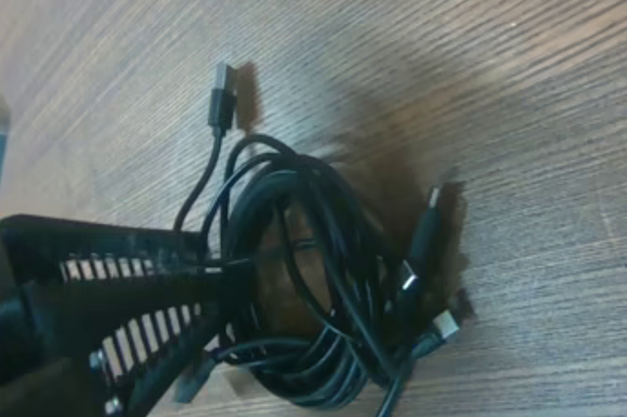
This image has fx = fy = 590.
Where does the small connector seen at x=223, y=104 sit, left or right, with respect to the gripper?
left
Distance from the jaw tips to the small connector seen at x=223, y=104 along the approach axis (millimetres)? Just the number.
183
